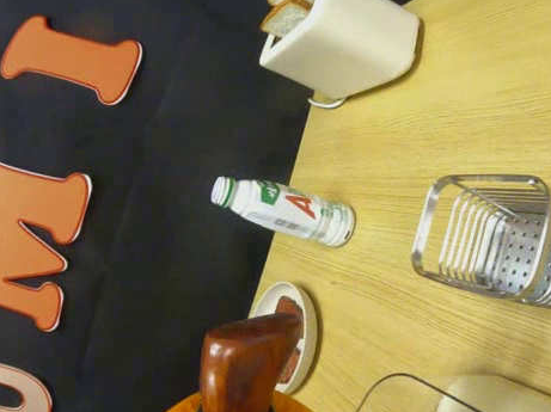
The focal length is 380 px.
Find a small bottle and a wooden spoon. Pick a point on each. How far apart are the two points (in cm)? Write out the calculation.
Small bottle: at (288, 211), depth: about 44.8 cm
Wooden spoon: at (243, 368), depth: about 10.0 cm
Offset in the image plane: about 8.4 cm
Depth offset = 44.8 - 10.0 = 34.8 cm
Total distance = sqrt(offset in the image plane^2 + depth offset^2) = sqrt(8.4^2 + 34.8^2) = 35.8 cm
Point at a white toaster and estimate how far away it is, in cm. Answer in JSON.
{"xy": [344, 37], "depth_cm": 37.4}
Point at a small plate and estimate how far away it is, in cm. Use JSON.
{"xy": [288, 345], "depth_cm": 10.6}
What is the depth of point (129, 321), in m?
0.772
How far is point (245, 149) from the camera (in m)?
0.772
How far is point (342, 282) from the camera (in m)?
0.468
